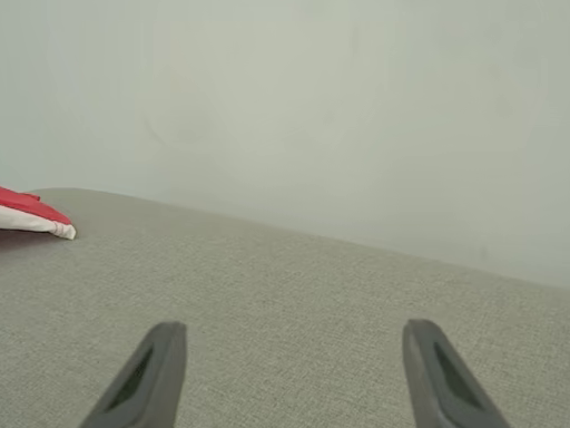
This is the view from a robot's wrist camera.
how far between the wall seen at <381, 46> and the spot at pixel <403, 151>
[millimeters]
98
Report the depth value at the wall seen at <381, 46>. [millimeters]
511
I need to know if the spot at pixel <100, 361> is closer than 610 millimetres to the camera.
Yes
Where along the depth axis is the spot at pixel <176, 73>, counting from the camera? [millimeters]
664
Find the distance between the spot at pixel <527, 205> and the camera. [millimeters]
491
What's the camera depth reading for the spot at pixel <477, 143>? [millimeters]
495
